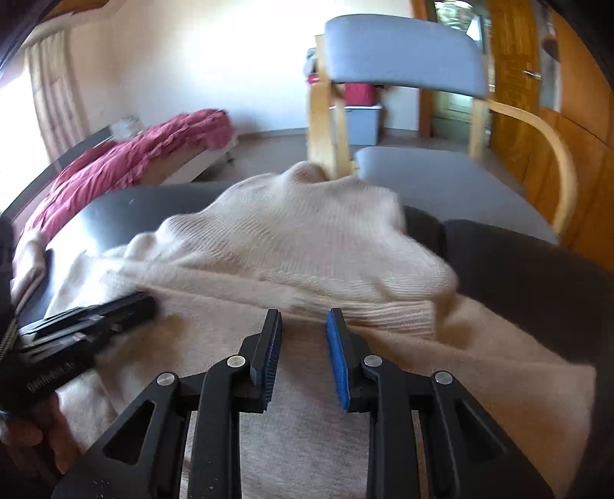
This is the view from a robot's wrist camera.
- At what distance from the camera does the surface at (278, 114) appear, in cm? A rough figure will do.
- 209 centimetres.
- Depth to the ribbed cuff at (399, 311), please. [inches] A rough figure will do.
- 5 inches.
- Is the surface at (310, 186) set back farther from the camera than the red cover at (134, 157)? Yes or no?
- No.
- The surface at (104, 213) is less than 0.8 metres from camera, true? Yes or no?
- Yes.
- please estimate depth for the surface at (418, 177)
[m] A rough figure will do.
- 0.43 metres.
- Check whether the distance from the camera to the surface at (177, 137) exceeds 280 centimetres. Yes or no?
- No.
